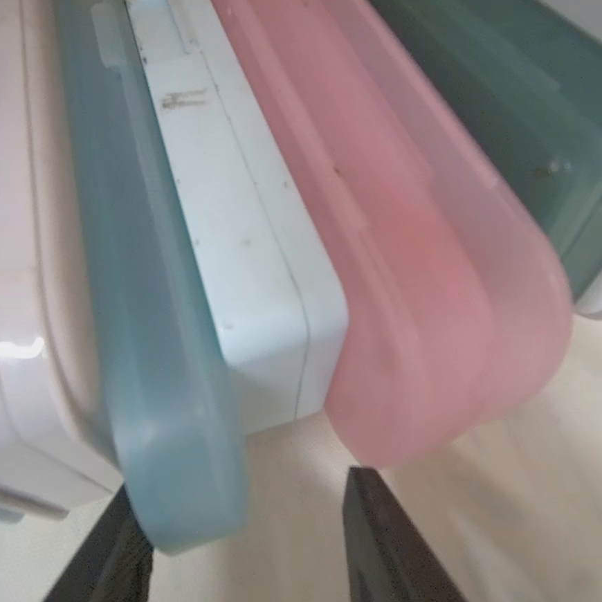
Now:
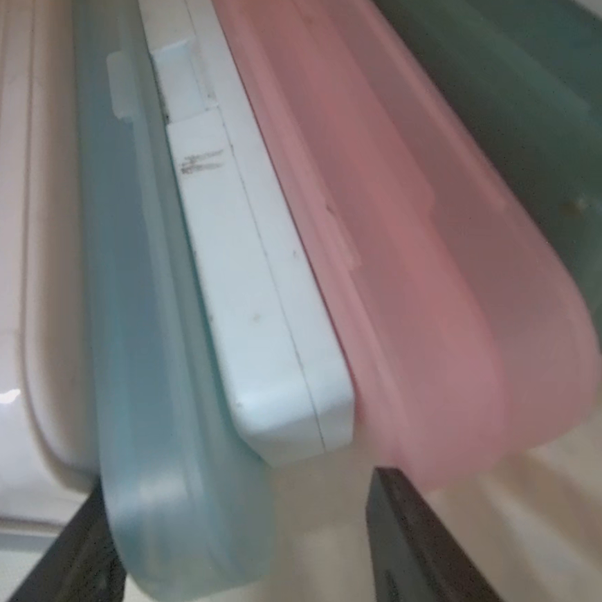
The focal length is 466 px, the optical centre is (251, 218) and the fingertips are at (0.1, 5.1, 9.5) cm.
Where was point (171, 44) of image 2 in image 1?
out of view
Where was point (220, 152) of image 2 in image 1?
[203, 91]
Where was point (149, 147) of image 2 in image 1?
[139, 86]
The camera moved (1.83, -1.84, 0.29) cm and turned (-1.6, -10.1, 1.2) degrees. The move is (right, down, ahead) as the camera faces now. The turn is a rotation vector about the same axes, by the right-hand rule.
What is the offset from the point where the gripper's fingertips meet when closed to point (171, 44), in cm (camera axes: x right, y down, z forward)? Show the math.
Match in image 1: out of view, so can't triangulate
Depth ≈ 14.6 cm
Right of the camera ≈ -2.5 cm
Down from the camera ≈ -5.1 cm
From the fingertips = (right, down, depth) - fingertips = (-2.5, -5.1, 14.6) - (0.1, 5.1, 9.5) = (-2.6, -10.2, 5.1) cm
Between the fingers? no
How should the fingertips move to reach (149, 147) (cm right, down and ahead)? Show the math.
Match in image 1: (139, 86)
Lens distortion: small
Corrected for the turn = (139, 86) rotated by (1.6, 10.1, -1.2) degrees = (220, 77)
Disparity in x = 220 - 149 = 71 px
Pixels from centre = 220 - 251 = -31 px
Depth = (focal length × move right - pixels from centre × move ahead) / disparity = (466 × 1.83 - (-31) × 0.29) / 71 = (852.78 - (-8.99)) / 71 = 861.77 / 71 = 12.1 cm
Right of the camera ≈ -2.7 cm
Down from the camera ≈ -1.7 cm
From the fingertips = (right, down, depth) - fingertips = (-2.7, -1.7, 12.1) - (0.1, 5.1, 9.5) = (-2.8, -6.8, 2.6) cm
Between the fingers? no
